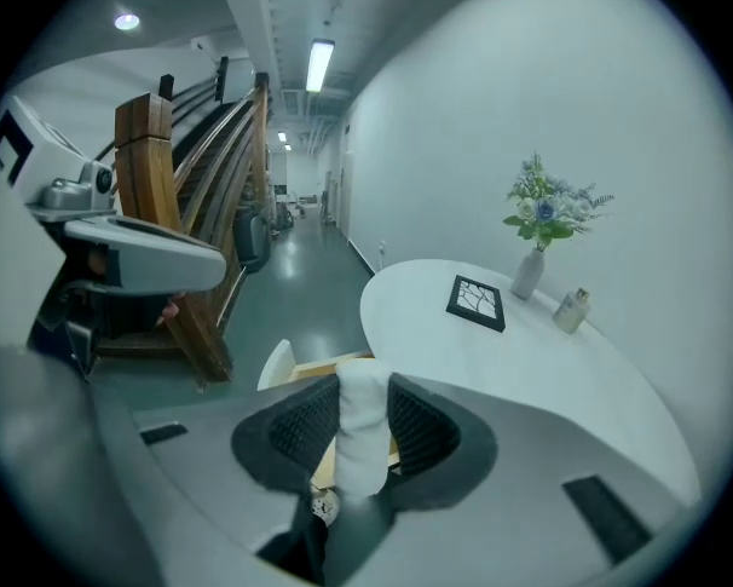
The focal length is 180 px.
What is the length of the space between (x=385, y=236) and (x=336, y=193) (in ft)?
7.577

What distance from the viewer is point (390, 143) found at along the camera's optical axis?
1.205 m

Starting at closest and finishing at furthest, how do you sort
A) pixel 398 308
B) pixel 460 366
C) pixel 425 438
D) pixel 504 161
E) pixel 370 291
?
pixel 425 438, pixel 460 366, pixel 398 308, pixel 370 291, pixel 504 161

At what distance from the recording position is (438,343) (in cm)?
26.1

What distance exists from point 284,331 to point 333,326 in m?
0.347

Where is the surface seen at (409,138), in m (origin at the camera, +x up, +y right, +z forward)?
(1.027, 0.291, 0.971)

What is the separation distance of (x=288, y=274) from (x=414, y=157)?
1.575 m

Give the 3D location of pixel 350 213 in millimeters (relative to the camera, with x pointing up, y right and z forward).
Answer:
(1150, -234, 2483)

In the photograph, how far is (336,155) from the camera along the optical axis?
2963 millimetres

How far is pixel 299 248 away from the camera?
2.438 meters

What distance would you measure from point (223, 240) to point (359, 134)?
1.960 meters

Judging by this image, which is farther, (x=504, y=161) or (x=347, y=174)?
(x=347, y=174)

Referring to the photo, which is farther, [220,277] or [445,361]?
[445,361]

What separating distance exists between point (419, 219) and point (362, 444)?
113.5 centimetres

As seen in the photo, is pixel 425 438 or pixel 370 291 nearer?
pixel 425 438

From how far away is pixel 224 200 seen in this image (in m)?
1.106

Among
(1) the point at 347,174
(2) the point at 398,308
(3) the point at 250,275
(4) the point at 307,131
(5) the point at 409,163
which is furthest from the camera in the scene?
(4) the point at 307,131

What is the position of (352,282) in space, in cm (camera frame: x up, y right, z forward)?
(11.1, -14.2, 184.6)

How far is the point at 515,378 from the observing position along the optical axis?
207 mm

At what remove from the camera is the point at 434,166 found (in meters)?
0.827

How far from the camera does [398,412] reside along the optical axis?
90mm

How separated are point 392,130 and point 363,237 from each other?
115.6cm

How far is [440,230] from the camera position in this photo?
881mm
